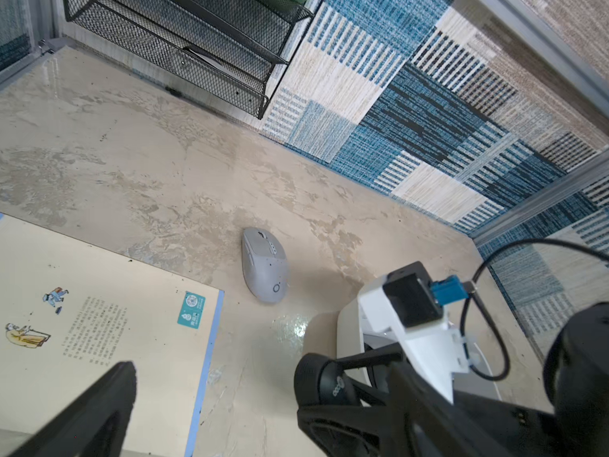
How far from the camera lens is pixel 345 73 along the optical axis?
559 mm

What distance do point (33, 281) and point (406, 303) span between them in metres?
0.33

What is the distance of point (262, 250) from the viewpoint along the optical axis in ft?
1.18

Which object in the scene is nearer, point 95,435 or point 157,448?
point 95,435

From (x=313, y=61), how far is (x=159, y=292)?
49.1 centimetres

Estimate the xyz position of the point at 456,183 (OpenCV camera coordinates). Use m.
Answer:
(0.393, -0.113, 0.776)

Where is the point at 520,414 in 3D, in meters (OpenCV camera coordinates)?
(0.129, 0.106, 0.187)

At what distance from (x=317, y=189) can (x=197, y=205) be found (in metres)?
0.28

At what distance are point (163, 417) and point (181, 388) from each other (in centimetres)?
2.6

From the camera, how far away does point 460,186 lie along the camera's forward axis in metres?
0.78

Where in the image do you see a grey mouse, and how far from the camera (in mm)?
[265,266], 348 mm

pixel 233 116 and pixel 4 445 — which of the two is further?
pixel 233 116

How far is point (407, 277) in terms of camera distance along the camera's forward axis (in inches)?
7.13

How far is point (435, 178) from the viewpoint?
2.492ft

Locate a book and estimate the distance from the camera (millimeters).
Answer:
[59,322], 219 millimeters

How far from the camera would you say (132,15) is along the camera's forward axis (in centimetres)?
42.7

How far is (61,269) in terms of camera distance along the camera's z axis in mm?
240

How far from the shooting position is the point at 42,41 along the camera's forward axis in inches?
16.38
